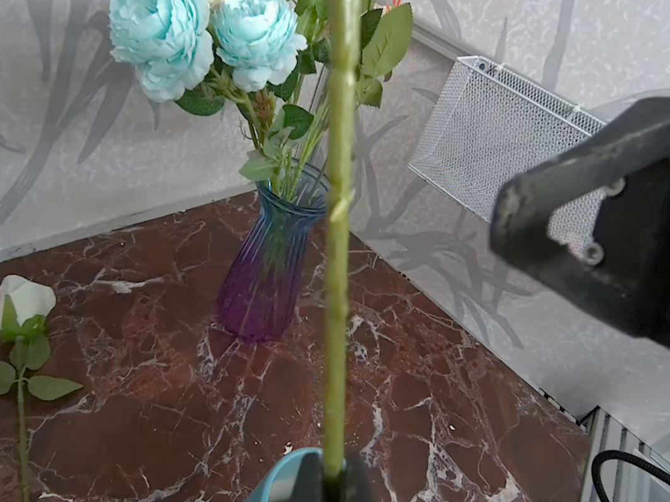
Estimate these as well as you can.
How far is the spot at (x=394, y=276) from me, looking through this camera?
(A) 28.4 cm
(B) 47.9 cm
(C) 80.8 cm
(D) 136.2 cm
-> C
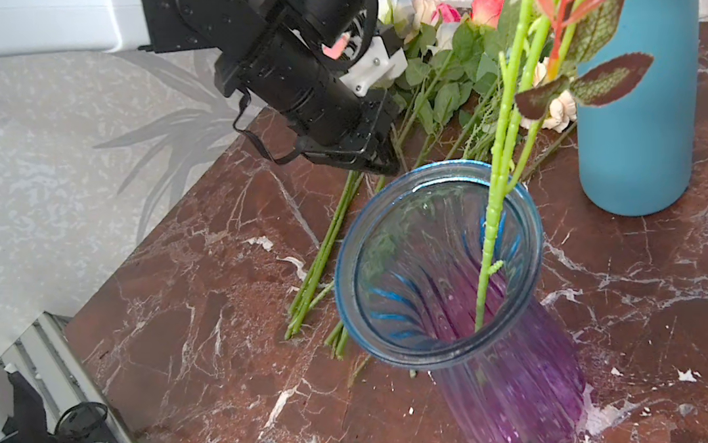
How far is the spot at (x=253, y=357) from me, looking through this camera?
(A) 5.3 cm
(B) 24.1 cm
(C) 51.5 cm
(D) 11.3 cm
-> C
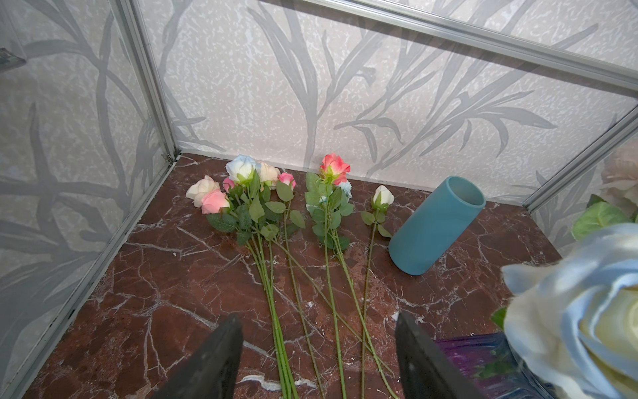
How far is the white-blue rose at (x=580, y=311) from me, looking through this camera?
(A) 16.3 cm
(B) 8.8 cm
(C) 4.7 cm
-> B
